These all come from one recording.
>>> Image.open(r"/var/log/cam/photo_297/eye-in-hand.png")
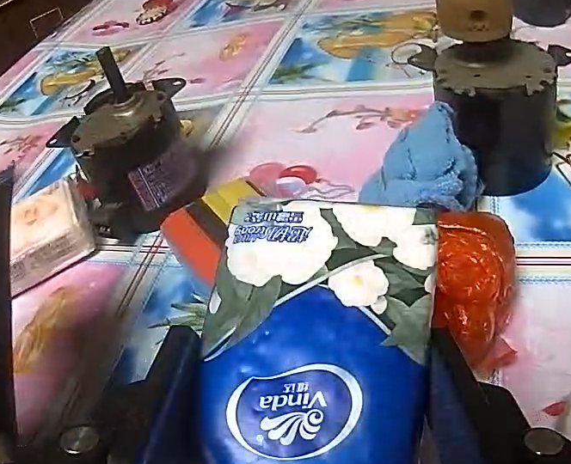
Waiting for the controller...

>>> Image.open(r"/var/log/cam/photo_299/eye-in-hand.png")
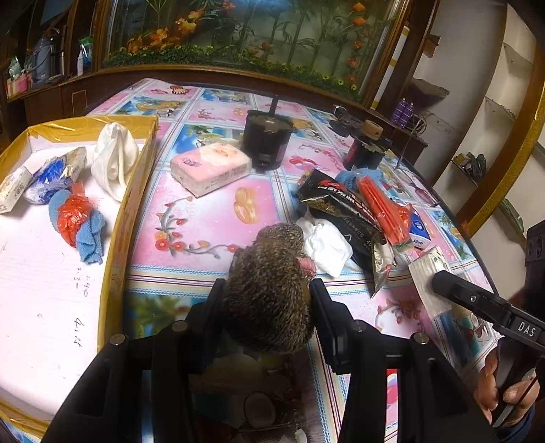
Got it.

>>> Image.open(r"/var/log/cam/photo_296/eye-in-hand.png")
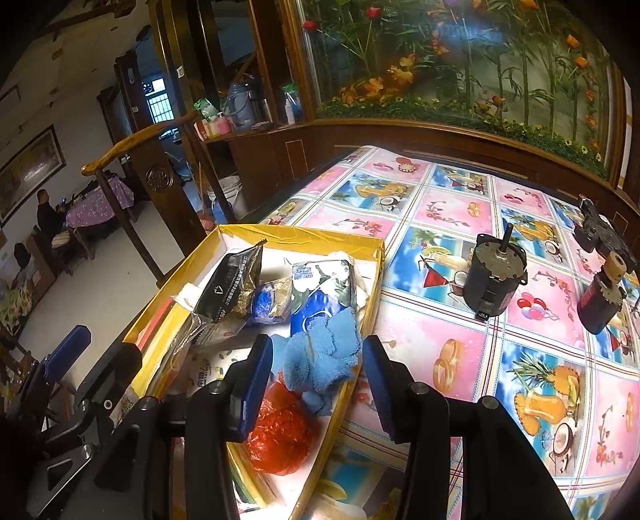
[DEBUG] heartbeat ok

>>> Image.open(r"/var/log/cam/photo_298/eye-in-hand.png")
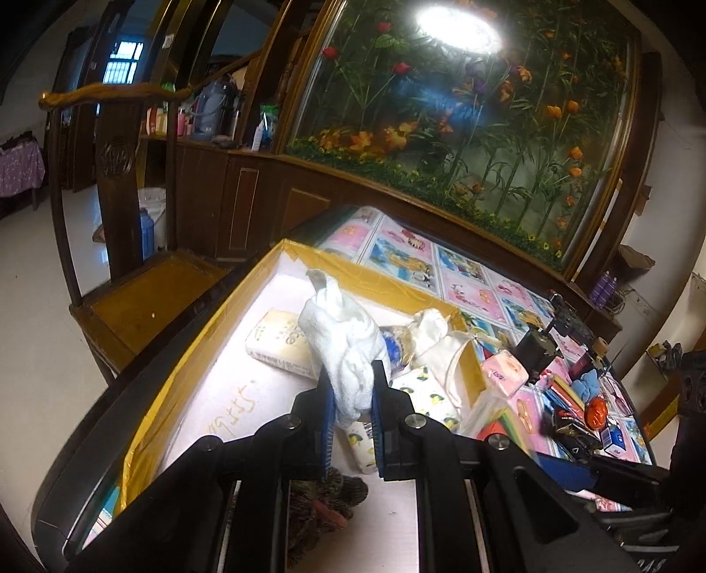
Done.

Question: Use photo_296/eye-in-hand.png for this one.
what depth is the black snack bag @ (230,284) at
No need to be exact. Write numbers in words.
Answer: Twenty-three centimetres

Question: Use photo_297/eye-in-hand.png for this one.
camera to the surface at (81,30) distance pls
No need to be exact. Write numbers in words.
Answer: Fifty-seven centimetres

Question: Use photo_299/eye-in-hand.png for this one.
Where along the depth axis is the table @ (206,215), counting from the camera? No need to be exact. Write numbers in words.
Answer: Nineteen centimetres

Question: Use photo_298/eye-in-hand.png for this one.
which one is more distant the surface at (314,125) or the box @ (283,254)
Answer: The surface at (314,125)

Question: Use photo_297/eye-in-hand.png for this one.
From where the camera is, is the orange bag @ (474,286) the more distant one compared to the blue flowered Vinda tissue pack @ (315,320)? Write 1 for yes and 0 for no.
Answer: 1

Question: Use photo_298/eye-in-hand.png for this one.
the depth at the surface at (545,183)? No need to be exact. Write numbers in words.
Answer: One hundred thirteen centimetres

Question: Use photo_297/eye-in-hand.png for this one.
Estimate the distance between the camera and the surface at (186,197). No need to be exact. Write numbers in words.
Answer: Twenty-seven centimetres

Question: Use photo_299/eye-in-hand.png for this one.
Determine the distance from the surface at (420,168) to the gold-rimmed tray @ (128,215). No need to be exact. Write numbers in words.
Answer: One hundred ninety-three centimetres

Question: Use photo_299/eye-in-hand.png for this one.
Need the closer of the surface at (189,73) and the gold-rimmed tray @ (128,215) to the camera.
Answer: The gold-rimmed tray @ (128,215)

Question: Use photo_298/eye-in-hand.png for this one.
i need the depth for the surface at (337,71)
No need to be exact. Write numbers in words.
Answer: One hundred five centimetres

